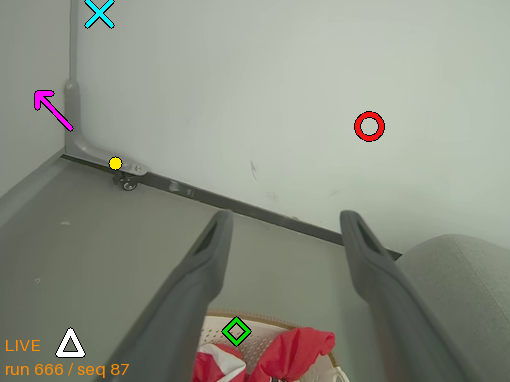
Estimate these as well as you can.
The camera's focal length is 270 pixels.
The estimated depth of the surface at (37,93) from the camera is 62.0 centimeters.
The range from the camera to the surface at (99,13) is 64.7 centimeters.
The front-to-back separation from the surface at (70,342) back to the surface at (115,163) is 29.0 centimeters.
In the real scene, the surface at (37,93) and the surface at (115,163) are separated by 23.1 centimeters, point to point.
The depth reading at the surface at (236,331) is 48.9 centimeters.
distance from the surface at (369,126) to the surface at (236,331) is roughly 60.7 centimeters
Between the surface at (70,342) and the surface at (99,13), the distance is 68.7 centimeters.
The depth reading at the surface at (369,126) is 71.9 centimeters.
